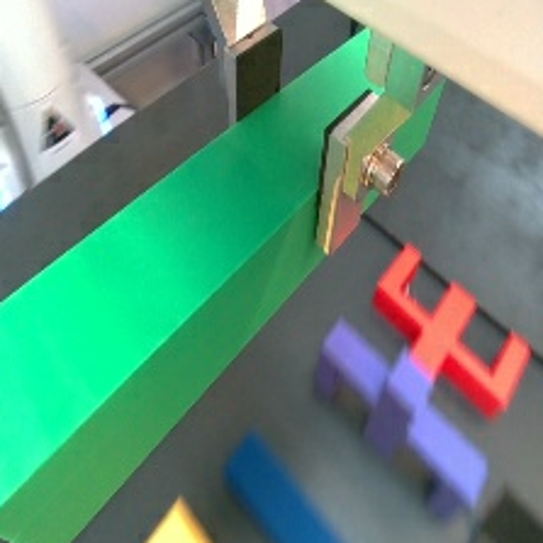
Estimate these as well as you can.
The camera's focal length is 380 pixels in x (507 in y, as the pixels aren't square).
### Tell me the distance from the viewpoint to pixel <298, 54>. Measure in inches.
19.4 inches

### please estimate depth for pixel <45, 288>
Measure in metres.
0.099 metres

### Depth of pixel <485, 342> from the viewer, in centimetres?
44.8 centimetres

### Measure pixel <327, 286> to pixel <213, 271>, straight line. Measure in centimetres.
38.5 centimetres

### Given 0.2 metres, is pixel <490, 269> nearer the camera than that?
no

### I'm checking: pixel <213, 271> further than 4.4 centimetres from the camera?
yes

